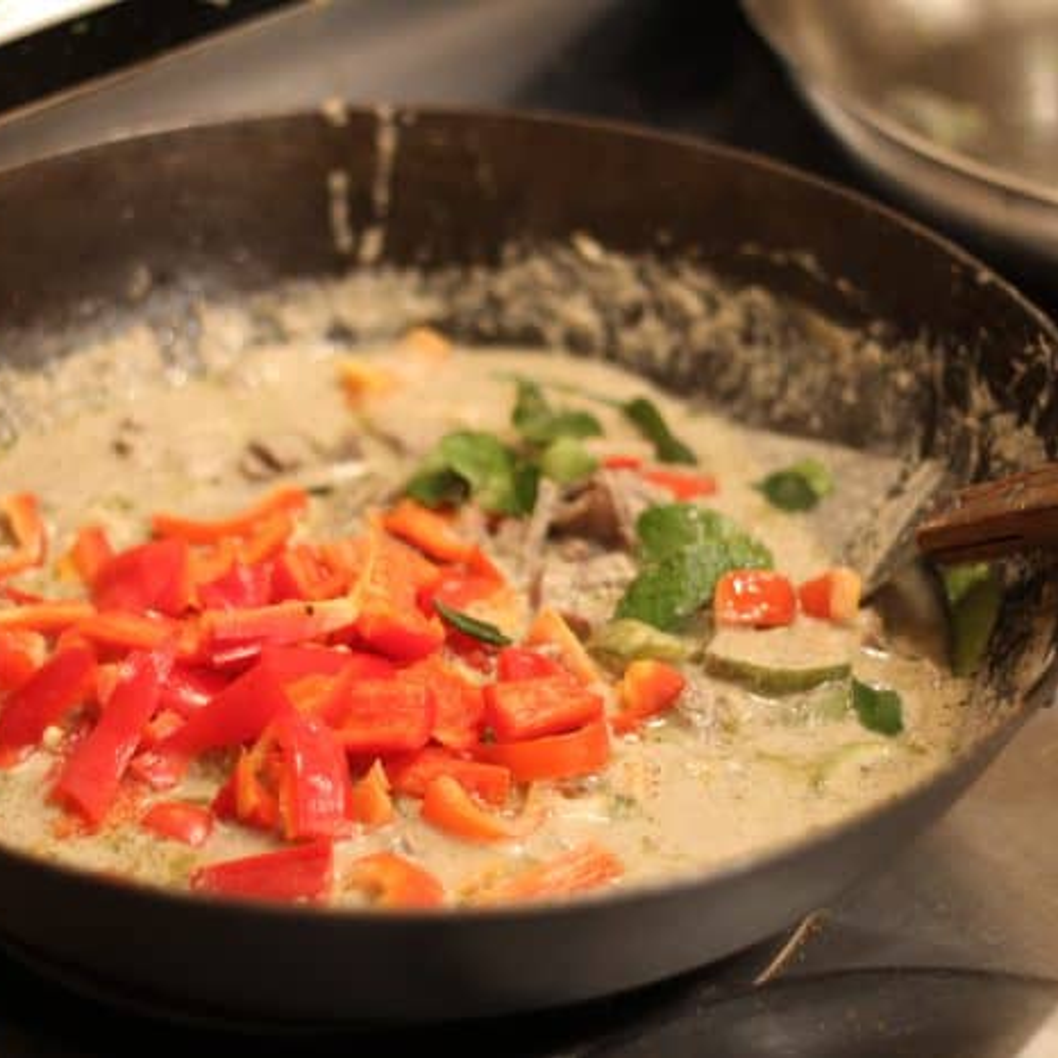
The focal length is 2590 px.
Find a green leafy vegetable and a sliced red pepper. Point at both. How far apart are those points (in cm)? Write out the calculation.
Green leafy vegetable: at (684, 564), depth ≈ 67.2 cm
Sliced red pepper: at (112, 736), depth ≈ 62.0 cm
Offset in the image plane ≈ 14.9 cm
Depth offset = 67.2 − 62.0 = 5.2 cm
Straight-line distance = √(offset in the image plane² + depth offset²) = √(14.9² + 5.2²) = 15.8 cm
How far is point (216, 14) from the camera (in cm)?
74.7
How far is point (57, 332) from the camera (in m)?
0.753
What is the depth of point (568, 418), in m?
0.747
